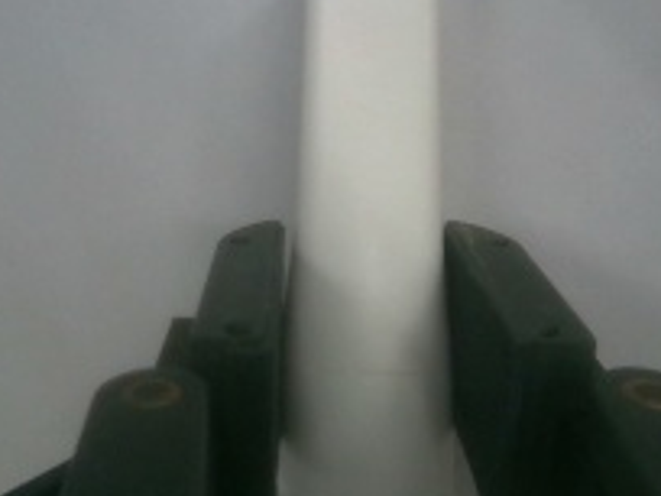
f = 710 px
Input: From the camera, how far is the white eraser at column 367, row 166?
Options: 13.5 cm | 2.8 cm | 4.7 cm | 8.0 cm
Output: 8.0 cm
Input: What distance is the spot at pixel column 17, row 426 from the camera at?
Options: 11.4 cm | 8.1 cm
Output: 11.4 cm
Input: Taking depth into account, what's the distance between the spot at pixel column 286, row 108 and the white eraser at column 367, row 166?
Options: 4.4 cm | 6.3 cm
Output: 4.4 cm
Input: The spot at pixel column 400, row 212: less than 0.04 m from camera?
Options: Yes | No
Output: No
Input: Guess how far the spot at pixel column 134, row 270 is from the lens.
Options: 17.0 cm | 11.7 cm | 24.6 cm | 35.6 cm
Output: 11.7 cm
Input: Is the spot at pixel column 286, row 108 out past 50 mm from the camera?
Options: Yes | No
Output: Yes
